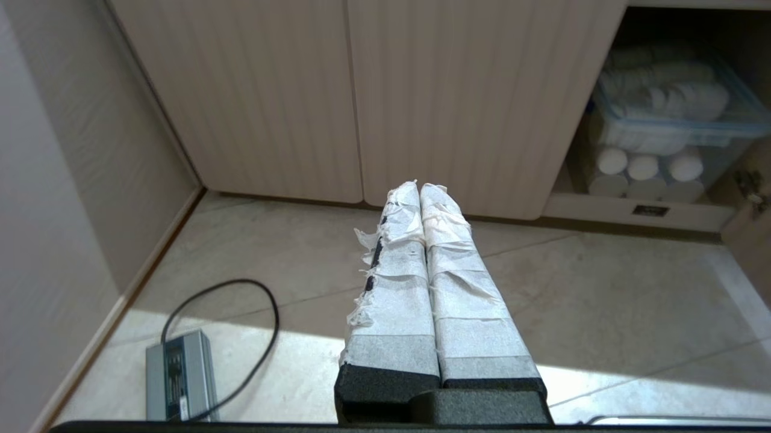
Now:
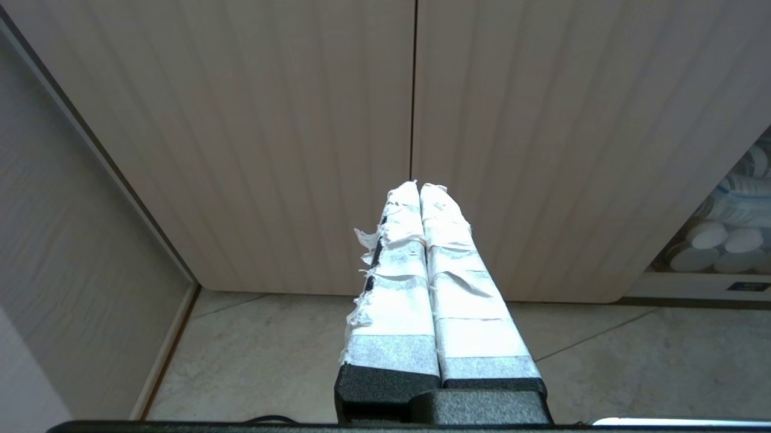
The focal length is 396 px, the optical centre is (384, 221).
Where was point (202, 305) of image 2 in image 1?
[204, 204]
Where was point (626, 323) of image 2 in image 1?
[549, 240]
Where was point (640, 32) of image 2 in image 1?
out of view
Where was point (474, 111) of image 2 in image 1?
[390, 23]
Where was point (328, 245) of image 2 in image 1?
[298, 146]
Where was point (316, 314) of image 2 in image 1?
[293, 216]
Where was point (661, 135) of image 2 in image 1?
[531, 47]
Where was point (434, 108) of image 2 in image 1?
[361, 19]
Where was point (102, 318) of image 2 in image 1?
[125, 183]
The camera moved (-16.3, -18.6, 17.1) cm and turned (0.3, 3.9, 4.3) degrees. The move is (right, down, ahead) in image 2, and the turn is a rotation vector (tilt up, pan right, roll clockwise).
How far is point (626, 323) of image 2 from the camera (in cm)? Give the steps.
Match in image 1: (549, 240)
Lens distortion: small
Without the rotation = (549, 240) rotated by (-0.3, -3.9, -4.3) degrees = (519, 230)
Parallax in x = 519 - 626 = -107 px
Pixels from centre = 519 - 384 = 135 px
Depth = (focal length * move right - pixels from centre * move ahead) / parallax = (396 * (-16.3) - 135 * 17.1) / (-107) = (-6454.8 - 2308.5) / (-107) = -8763.3 / (-107) = 81.9 cm
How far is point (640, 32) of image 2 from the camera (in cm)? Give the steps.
Match in image 1: out of view, so can't triangulate
Depth by eye: about 38.2 cm
